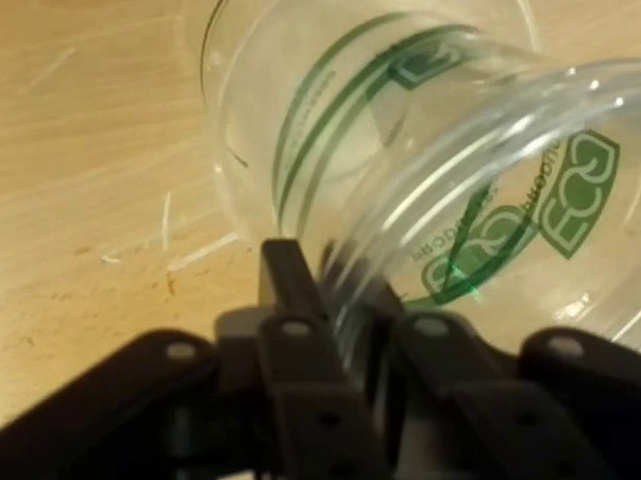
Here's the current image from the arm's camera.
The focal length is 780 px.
Query: Which of the surface at (44,91) or the surface at (420,421) is the shorter distance from the camera? Reply in plain English.
Result: The nearer one is the surface at (420,421).
Query: Find the distance between the surface at (147,391) and the surface at (305,367). Reply in plain English.
Result: 0.9in or so.
Query: camera to the surface at (293,354) distance pls
Reply in plain English.
Result: Looks like 4.6in.
Query: Which is closer to the camera if you compare the surface at (300,290) and the surface at (161,342)? Reply in plain English.
Result: The surface at (161,342) is in front.
